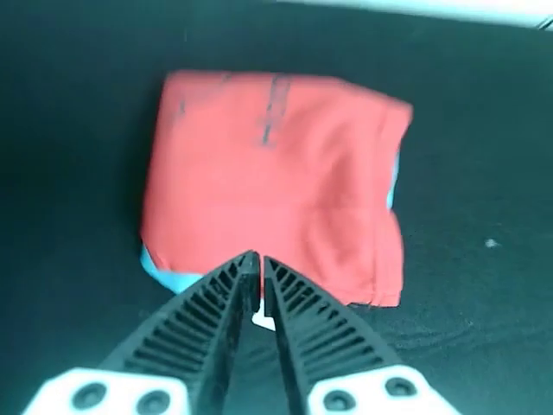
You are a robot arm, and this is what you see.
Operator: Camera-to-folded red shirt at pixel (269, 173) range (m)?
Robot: 0.249 meters.
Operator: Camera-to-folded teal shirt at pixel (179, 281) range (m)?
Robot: 0.230 meters.
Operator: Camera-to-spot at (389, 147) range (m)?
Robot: 0.266 meters.
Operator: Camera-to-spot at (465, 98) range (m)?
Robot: 0.347 meters.
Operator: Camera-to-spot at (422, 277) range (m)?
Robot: 0.308 meters.
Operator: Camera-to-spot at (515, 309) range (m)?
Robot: 0.318 meters.
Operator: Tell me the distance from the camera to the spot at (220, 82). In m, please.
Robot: 0.259 meters.
